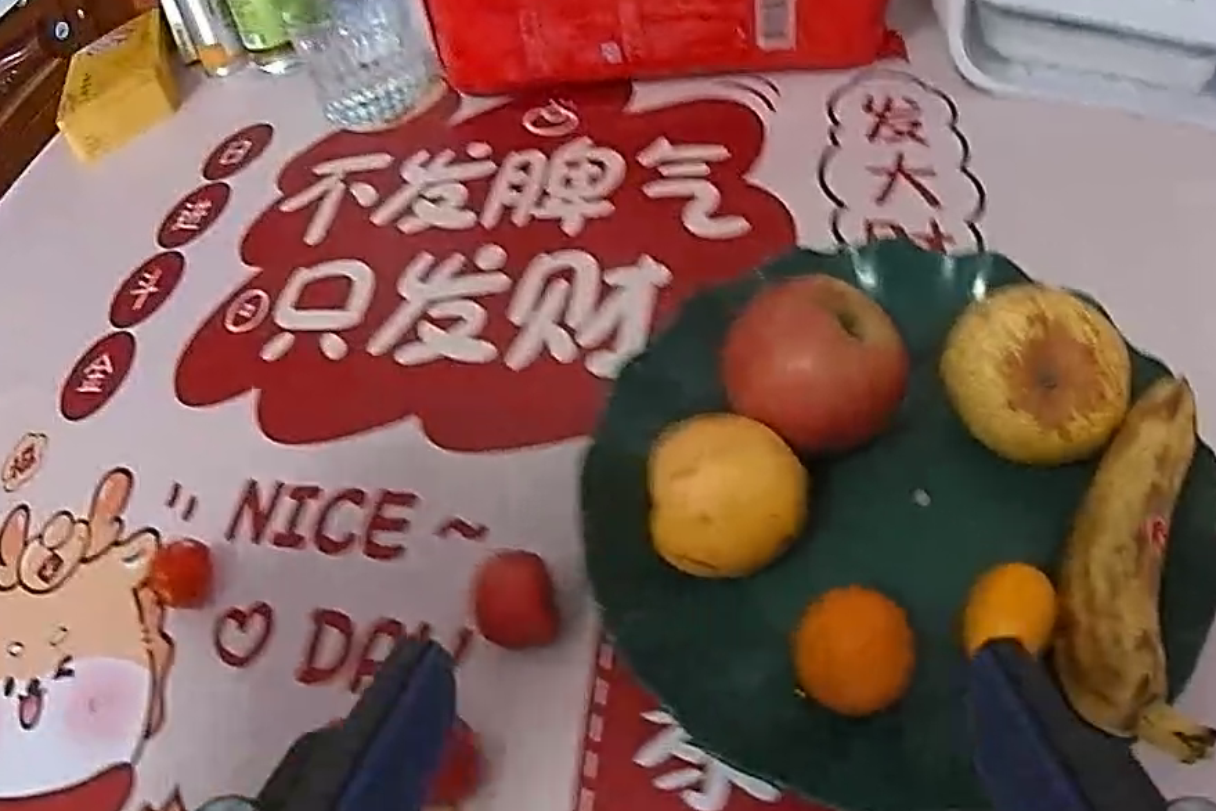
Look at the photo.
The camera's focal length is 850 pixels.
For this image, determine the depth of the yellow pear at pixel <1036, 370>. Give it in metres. 0.280 metres
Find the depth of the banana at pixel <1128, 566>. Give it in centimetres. 24.8 centimetres
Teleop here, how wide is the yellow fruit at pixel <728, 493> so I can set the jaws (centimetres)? 5.3 centimetres
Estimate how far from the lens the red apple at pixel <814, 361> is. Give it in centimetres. 28.5 centimetres
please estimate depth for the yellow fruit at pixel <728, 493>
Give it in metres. 0.263 metres
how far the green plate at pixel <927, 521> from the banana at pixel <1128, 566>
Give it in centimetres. 7.8 centimetres
